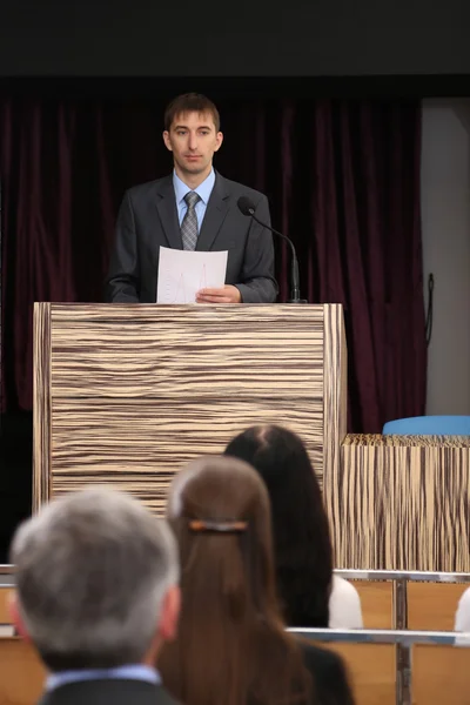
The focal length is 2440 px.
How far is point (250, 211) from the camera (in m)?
6.355
